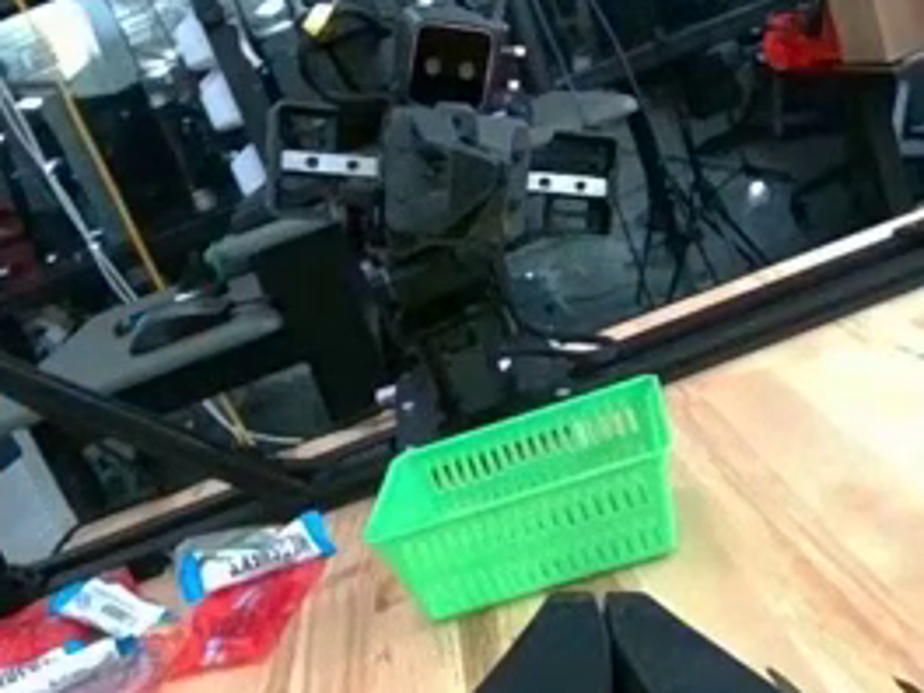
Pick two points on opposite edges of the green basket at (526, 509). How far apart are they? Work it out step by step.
True span ≈ 14.2 cm
Opposite edges: (374, 546), (667, 461)
Span in the image = sqrt((667 - 374)^2 + (546 - 461)^2) = 305 px
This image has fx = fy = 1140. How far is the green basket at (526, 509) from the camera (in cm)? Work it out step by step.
Depth = focal length * true span / span in the image = 1140 * 14.2 / 305 = 53.1 cm
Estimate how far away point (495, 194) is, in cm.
57.8
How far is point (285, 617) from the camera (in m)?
0.627
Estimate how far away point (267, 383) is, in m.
1.262
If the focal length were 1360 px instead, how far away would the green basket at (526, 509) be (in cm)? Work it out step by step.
Depth = focal length * true span / span in the image = 1360 * 14.2 / 305 = 63.3 cm
